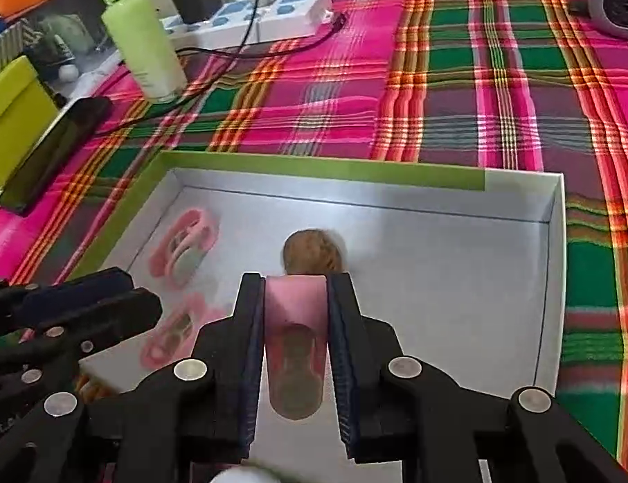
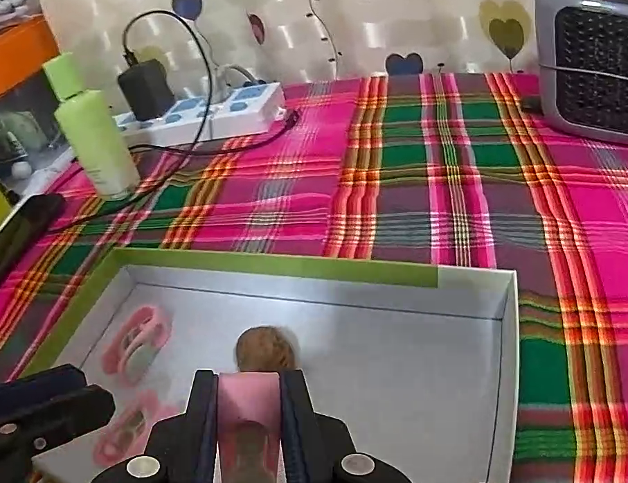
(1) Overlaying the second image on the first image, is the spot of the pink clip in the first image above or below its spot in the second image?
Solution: above
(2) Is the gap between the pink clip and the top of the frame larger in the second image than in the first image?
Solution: yes
